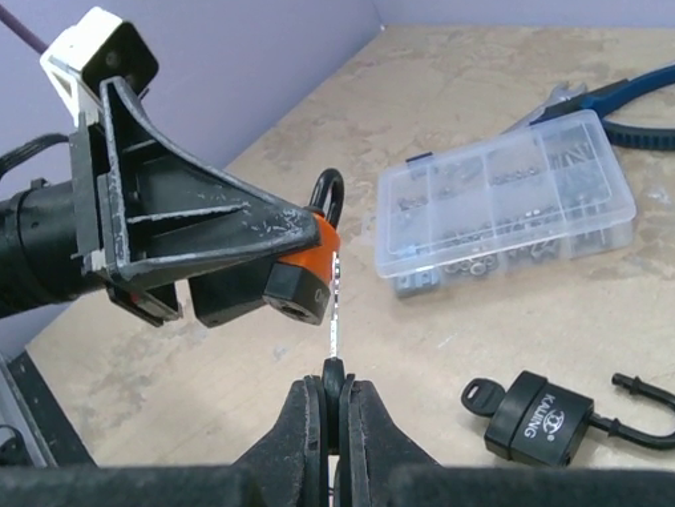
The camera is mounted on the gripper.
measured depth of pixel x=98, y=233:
0.246 m.
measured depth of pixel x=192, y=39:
0.755 m.
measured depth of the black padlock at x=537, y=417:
0.344 m.
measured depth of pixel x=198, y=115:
0.790 m.
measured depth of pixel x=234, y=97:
0.814 m.
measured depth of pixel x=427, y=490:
0.033 m.
